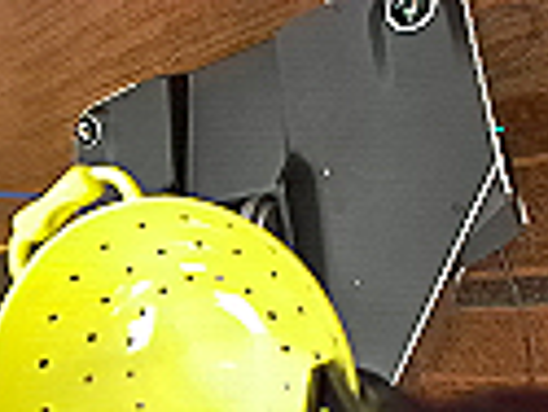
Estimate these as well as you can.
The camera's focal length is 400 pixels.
If I drew a straight line from the spot at (x=63, y=273) to the spot at (x=164, y=107), how long would it be? In centimetres, please. -> 53.8
What distance is the spot at (x=63, y=273) from the camera at? In centimetres, please. -> 13.0
Along the viewing direction, how far away is the spot at (x=537, y=124)? In centimetres, please. -> 62.0
Please give distance of the spot at (x=471, y=357) from the spot at (x=217, y=155). In centimetres, please. -> 53.4
Tell me which of the spot at (x=471, y=357) and the spot at (x=19, y=124) sits nearer to the lens. -> spot at (x=471, y=357)
Tell me the distance between the camera and the spot at (x=217, y=155). In centimetres, please. -> 61.2
Which of the spot at (x=357, y=238) and the spot at (x=164, y=107) is at the front, depth-wise? -> spot at (x=357, y=238)
How much is the distance from the spot at (x=19, y=124) to the spot at (x=537, y=124)? In centimetres, please. -> 126.0
